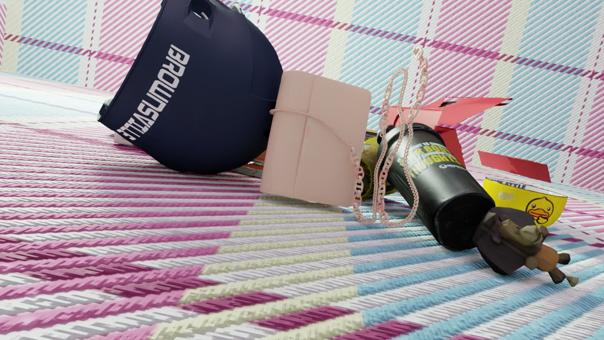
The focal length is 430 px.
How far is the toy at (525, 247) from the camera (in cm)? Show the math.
Opposite edges: (472, 239), (570, 255)
Physical size parallel to the image plane ≈ 9.4 cm
Size in the image = √((570 - 472)² + (255 - 239)²) = 99 px
Distance from the camera = focal length × physical size / size in the image = 430 × 9.4 / 99 = 40.8 cm
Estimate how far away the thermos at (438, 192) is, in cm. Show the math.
Opposite edges: (387, 127), (474, 232)
Physical size parallel to the image plane ≈ 17.2 cm
Size in the image = √((474 - 387)² + (232 - 127)²) = 136 px
Distance from the camera = focal length × physical size / size in the image = 430 × 17.2 / 136 = 54.4 cm
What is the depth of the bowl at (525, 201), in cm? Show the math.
Opposite edges: (482, 187), (563, 211)
Physical size parallel to the image plane ≈ 13.0 cm
Size in the image = √((563 - 482)² + (211 - 187)²) = 84 px
Distance from the camera = focal length × physical size / size in the image = 430 × 13.0 / 84 = 66.5 cm
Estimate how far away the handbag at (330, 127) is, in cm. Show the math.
Opposite edges: (412, 49), (411, 219)
Physical size parallel to the image plane ≈ 19.3 cm
Size in the image = √((412 - 411)² + (219 - 49)²) = 170 px
Distance from the camera = focal length × physical size / size in the image = 430 × 19.3 / 170 = 48.8 cm
